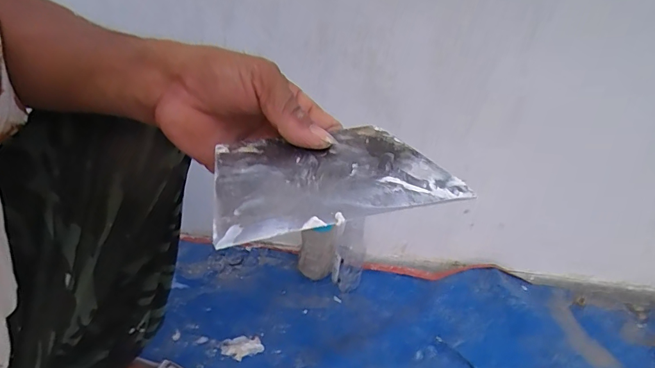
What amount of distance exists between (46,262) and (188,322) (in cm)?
43.0

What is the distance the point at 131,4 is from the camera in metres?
0.635

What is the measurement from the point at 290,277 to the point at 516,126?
0.538 m

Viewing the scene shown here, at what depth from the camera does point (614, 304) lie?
0.908 m

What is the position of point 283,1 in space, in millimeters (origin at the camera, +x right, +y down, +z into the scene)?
(-65, -270, 630)

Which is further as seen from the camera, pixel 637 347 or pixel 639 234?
pixel 639 234

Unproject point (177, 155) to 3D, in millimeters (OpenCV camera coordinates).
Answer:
(-155, -29, 438)

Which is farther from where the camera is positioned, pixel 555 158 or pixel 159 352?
pixel 555 158

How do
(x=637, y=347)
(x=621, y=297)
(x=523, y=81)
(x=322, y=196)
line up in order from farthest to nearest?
(x=621, y=297) → (x=637, y=347) → (x=523, y=81) → (x=322, y=196)

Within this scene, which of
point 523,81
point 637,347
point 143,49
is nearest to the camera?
point 143,49

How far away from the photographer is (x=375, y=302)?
2.685ft

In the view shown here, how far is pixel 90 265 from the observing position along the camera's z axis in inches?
16.15

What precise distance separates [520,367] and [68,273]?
697 mm

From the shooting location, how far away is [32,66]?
12.99 inches

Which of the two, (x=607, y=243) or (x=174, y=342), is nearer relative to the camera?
(x=174, y=342)

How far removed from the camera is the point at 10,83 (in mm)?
334

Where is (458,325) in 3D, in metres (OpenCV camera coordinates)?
(0.243, 0.262, 0.789)

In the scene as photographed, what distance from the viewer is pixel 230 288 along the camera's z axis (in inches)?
32.98

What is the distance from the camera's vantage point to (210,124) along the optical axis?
27.5 cm

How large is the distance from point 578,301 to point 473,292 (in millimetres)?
226

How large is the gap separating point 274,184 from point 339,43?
44.5cm

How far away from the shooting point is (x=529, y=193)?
0.989 meters

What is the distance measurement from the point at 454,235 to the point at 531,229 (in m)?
0.189
